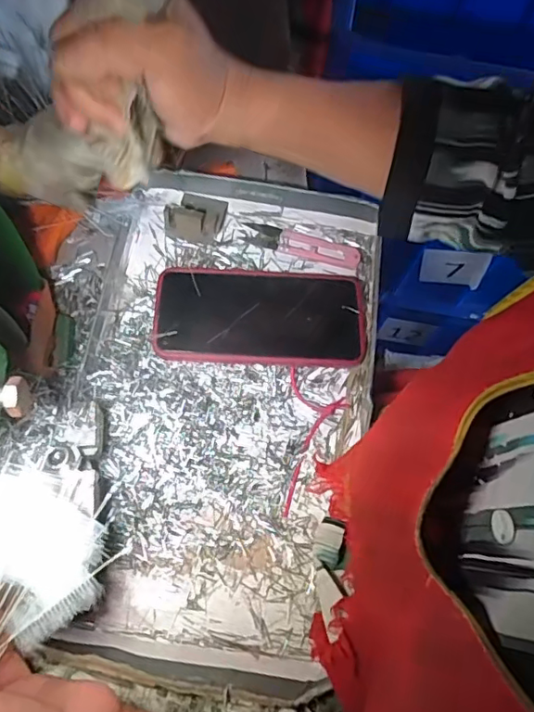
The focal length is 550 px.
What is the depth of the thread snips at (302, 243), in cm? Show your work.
Edges: (242, 223), (361, 255)
Physical span ≈ 10.5 cm
Span in the image = sqrt((361 - 242)^2 + (255 - 223)^2) = 123 px
Depth = focal length * physical span / span in the image = 550 * 10.5 / 123 = 47.0 cm
